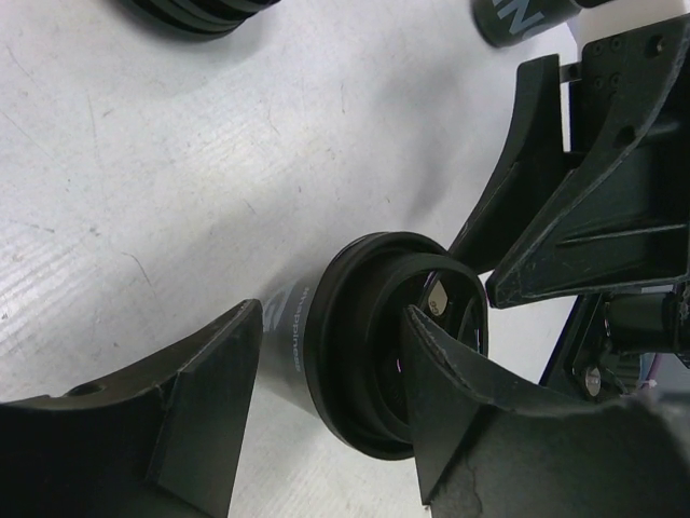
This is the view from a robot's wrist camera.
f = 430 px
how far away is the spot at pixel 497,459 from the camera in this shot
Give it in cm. 5.6 cm.
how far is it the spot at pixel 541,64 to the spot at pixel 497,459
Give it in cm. 21.2 cm.
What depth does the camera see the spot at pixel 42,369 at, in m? 0.178 m.
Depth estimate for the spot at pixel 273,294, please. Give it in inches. 9.6 in.
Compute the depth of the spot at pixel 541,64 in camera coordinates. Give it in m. 0.208 m.
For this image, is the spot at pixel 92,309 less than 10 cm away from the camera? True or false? False.
